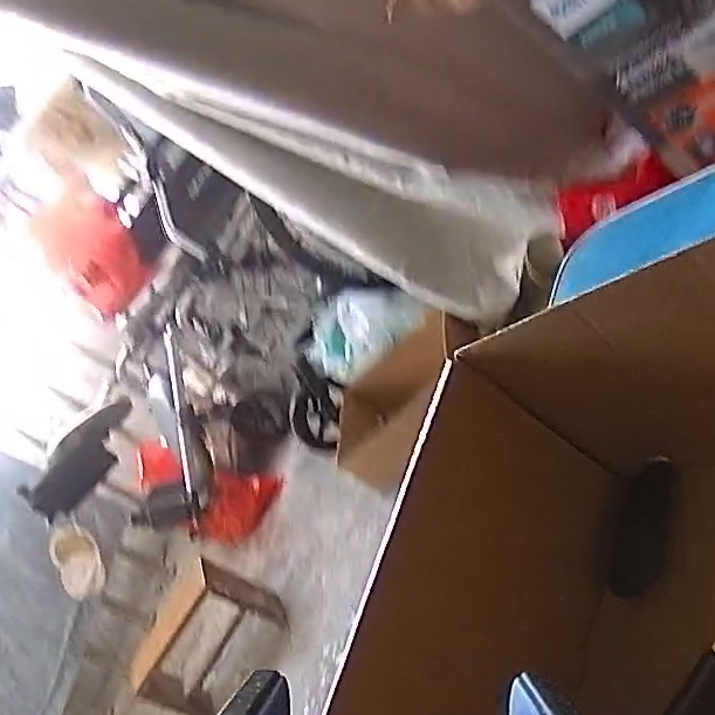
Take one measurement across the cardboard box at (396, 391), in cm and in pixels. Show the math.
True size ≈ 34.1 cm
Edges: (354, 474), (437, 312)
Apparent size = √((437 − 354)² + (474 − 312)²) = 182 px
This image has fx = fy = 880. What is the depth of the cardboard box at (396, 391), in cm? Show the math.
Depth = focal length × true size ÷ apparent size = 880 × 34.1 ÷ 182 = 164.9 cm
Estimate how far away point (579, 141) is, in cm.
141.2
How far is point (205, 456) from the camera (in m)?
1.768
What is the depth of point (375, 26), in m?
1.272
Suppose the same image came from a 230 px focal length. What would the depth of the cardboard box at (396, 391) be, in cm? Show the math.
Depth = focal length × true size ÷ apparent size = 230 × 34.1 ÷ 182 = 43.1 cm
